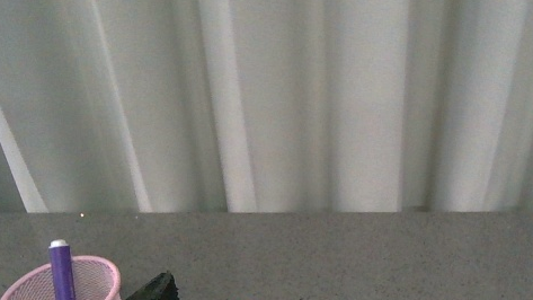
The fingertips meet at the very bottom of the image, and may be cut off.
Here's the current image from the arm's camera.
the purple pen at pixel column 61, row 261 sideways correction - 22.6 cm to the left
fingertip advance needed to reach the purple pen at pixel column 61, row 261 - 21.9 cm
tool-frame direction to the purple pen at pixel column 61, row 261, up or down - down
